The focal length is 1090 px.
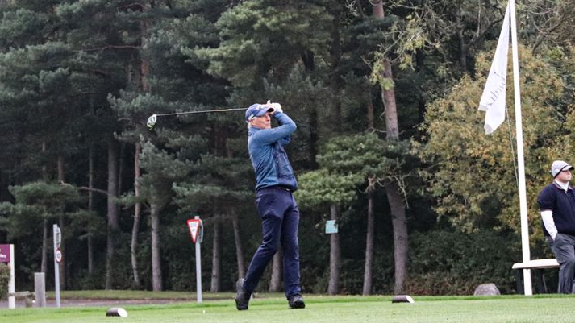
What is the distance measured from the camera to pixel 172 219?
47280 mm

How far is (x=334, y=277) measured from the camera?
3826cm

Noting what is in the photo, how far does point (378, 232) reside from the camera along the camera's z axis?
40.5m

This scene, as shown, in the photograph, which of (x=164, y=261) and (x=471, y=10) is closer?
(x=471, y=10)

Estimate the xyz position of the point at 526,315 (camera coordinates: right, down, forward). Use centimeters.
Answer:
(196, 126, 895)

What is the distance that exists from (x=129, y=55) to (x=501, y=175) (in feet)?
65.0

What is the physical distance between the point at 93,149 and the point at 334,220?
17443 millimetres

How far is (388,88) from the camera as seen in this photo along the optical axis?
116 ft

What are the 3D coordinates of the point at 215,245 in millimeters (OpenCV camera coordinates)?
(-2844, 3321, 43037)

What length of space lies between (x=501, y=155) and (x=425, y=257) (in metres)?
6.76

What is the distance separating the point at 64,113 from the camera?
48253 millimetres

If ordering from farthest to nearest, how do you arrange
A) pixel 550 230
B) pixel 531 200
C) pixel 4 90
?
pixel 4 90
pixel 531 200
pixel 550 230

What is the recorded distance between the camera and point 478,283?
114 feet

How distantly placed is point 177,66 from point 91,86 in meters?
5.98

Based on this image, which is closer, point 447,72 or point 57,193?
point 447,72

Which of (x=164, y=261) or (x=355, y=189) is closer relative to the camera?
(x=355, y=189)

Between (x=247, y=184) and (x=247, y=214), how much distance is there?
2.77 meters

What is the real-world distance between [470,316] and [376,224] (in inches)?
1240

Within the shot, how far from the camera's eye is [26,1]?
1763 inches

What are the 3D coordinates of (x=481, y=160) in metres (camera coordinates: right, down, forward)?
(5.77, -0.02, 32.46)

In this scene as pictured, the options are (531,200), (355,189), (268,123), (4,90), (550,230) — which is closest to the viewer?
(268,123)

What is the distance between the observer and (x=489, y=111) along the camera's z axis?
24037 mm

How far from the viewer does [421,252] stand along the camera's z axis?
3736cm
